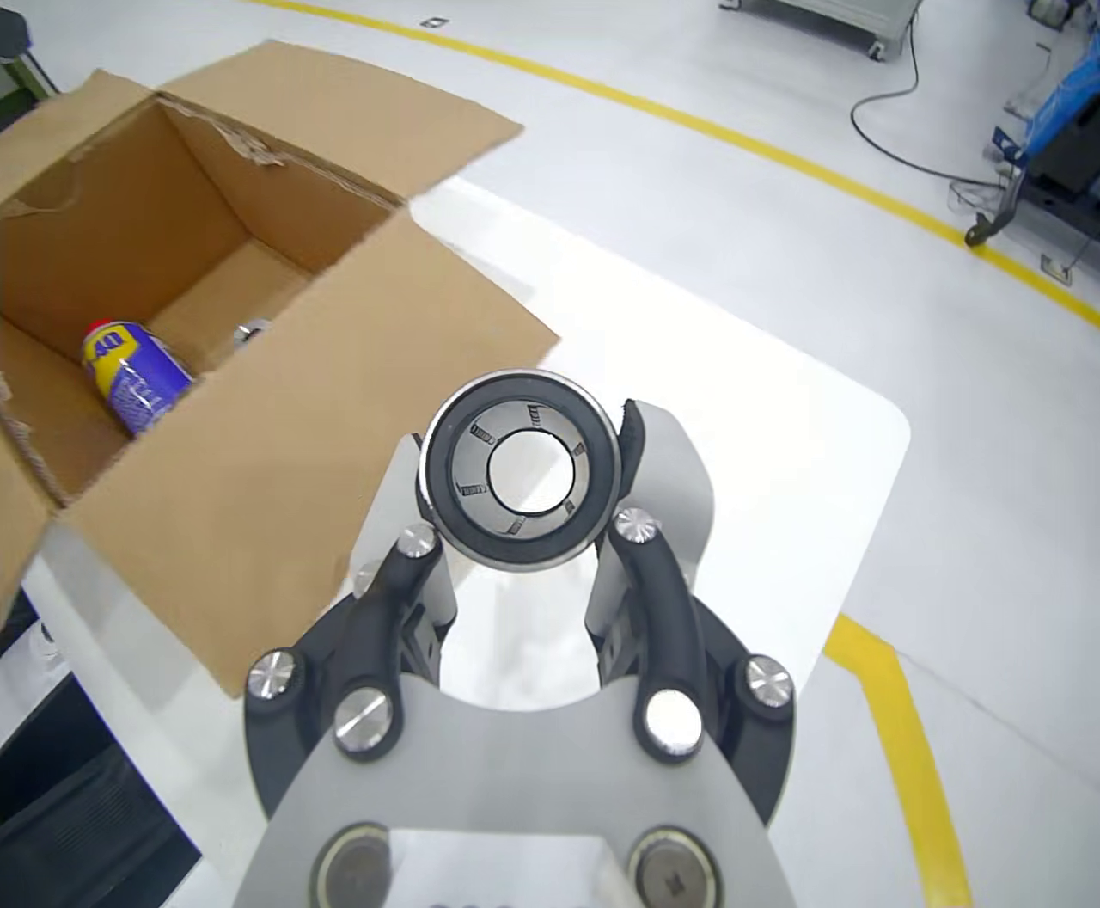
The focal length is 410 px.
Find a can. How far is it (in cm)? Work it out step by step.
Position in the image: (133, 374)
Edge pixels: (100, 394), (160, 341)
Size in pixels = √((160 − 100)² + (394 − 341)²) = 80 px
Physical size ≈ 6.0 cm
Distance from the camera = focal length × physical size ÷ size in pixels = 410 × 6.0 ÷ 80 = 30.8 cm
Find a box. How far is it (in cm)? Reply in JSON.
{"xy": [257, 412], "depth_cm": 19.6}
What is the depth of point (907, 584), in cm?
85.5
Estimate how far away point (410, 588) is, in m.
0.082
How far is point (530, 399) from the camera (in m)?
0.104
